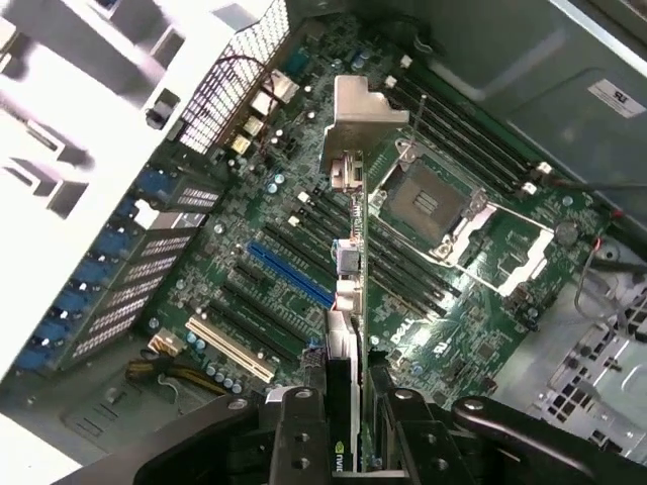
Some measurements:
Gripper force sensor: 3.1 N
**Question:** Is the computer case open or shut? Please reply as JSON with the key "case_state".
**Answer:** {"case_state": "open"}

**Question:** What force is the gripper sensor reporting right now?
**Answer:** The gripper force sensor reads 3.1 N.

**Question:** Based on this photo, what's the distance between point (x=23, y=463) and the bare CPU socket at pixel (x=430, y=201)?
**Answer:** Roughly 317 millimetres in a straight line.

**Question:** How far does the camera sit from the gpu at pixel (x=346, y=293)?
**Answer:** The camera is 153 millimetres from the gpu at pixel (x=346, y=293).

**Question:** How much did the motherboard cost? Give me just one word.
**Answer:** Unknown

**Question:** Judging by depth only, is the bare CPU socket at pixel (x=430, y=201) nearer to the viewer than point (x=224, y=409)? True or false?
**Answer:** False

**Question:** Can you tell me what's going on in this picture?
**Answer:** A black gripper is holding a green circuit board with a metal bracket above a motherboard inside a computer case.

